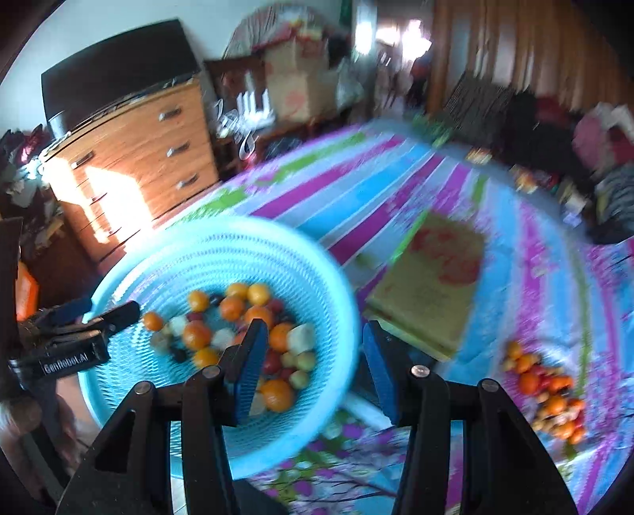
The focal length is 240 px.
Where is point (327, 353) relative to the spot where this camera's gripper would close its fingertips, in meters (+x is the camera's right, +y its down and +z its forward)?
(0.011, 0.062, 0.125)

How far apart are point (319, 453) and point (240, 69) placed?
1.83 meters

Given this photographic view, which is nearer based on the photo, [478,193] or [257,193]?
[257,193]

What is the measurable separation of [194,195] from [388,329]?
1164mm

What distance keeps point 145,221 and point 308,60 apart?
1.37 m

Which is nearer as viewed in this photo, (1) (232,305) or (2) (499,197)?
(1) (232,305)

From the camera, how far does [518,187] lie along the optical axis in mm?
737

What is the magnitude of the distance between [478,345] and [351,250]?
295 millimetres

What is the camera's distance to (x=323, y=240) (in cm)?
47.7

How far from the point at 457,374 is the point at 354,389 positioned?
193mm

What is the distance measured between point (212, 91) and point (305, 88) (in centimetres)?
57.3

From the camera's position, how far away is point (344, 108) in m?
1.65

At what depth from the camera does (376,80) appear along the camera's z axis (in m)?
2.11

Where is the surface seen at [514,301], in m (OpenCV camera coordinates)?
(0.417, 0.079, 0.383)

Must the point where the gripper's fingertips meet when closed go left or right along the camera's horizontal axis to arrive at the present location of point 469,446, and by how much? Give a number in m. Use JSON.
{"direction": "right", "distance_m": 0.048}

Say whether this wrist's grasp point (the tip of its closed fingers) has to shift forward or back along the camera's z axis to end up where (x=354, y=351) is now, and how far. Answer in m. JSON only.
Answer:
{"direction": "forward", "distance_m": 0.085}

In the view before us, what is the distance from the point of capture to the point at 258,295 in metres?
0.35

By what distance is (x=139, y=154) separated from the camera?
0.75 m

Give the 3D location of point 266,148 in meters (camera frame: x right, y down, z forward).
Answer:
(-0.283, -0.646, 1.234)

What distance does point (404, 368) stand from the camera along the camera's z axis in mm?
80

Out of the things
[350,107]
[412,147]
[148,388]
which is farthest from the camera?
[350,107]

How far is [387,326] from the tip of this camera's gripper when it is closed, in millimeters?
160

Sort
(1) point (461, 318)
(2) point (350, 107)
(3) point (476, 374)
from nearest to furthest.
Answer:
(1) point (461, 318)
(3) point (476, 374)
(2) point (350, 107)

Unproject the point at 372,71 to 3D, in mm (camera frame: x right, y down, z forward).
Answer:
(580, -2000, 1905)

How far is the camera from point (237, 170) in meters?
1.34

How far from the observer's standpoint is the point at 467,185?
0.69 metres

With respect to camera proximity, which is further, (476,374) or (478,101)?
(478,101)
